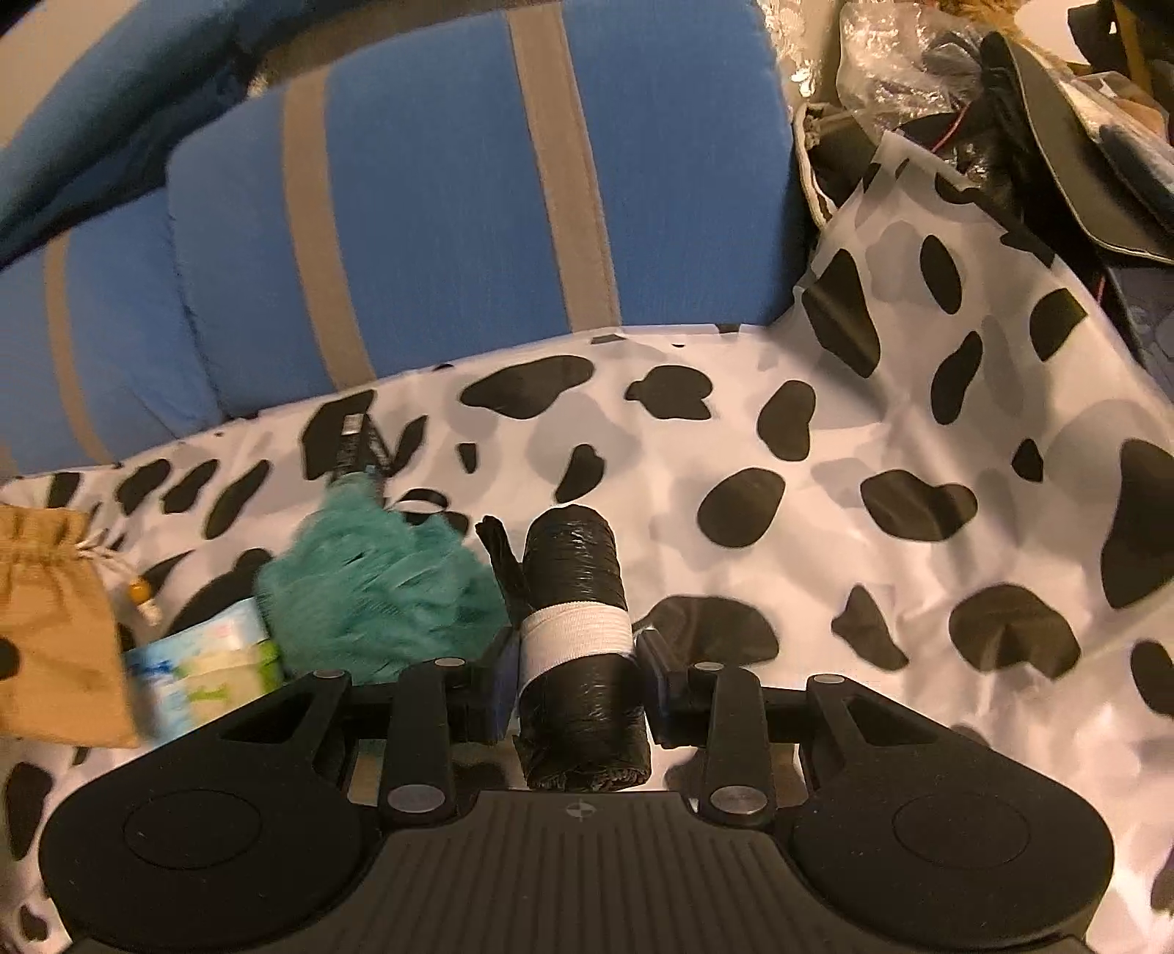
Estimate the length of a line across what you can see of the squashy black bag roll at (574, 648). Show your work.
Real span: about 2.5 cm
Edges: (523, 658), (631, 639)
Span in pixels = sqrt((631 - 523)^2 + (658 - 639)^2) = 110 px
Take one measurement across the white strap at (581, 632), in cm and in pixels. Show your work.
Real span: about 2.7 cm
Edges: (522, 651), (629, 618)
Span in pixels = sqrt((629 - 522)^2 + (651 - 618)^2) = 112 px
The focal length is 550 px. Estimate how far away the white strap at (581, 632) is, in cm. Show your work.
Distance from the camera = focal length * real span / span in pixels = 550 * 2.7 / 112 = 13.3 cm
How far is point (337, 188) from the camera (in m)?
0.369
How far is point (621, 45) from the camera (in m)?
0.314
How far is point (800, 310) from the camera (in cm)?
40.0
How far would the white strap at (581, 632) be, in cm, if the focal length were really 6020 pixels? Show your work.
Distance from the camera = focal length * real span / span in pixels = 6020 * 2.7 / 112 = 145.1 cm
